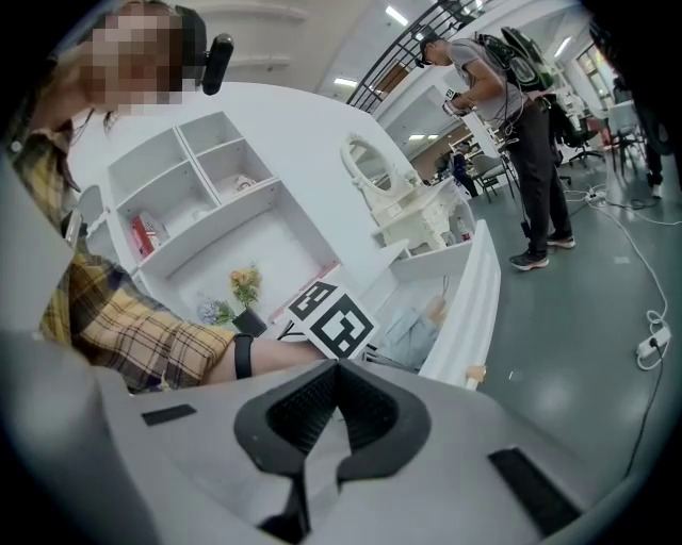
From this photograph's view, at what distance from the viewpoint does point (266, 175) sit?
2.116 ft

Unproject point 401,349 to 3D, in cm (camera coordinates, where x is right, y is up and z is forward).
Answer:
(9.1, -10.8, 22.3)

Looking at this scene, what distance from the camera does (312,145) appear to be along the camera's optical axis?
3.380 feet

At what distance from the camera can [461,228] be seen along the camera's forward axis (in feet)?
4.854

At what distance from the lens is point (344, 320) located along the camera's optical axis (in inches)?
6.26

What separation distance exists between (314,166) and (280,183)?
518 mm

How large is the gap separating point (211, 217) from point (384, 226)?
1.010 meters

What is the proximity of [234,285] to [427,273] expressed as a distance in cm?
67.9

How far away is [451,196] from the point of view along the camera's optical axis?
1.083 metres

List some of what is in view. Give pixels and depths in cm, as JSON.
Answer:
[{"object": "umbrella", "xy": [410, 332], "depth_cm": 23.0}, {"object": "drawer", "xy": [483, 286], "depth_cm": 18.9}]

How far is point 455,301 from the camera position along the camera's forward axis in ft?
0.531

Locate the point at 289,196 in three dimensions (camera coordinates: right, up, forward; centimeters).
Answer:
(-23.9, 37.8, 67.9)

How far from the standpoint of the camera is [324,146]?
1084 millimetres

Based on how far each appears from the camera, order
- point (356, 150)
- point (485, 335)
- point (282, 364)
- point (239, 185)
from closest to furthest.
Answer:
point (282, 364) < point (485, 335) < point (239, 185) < point (356, 150)

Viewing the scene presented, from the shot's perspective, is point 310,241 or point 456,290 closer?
point 456,290

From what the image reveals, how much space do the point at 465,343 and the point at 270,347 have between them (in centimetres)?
21.4

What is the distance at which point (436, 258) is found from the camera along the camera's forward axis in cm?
37.8

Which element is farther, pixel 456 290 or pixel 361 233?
pixel 361 233
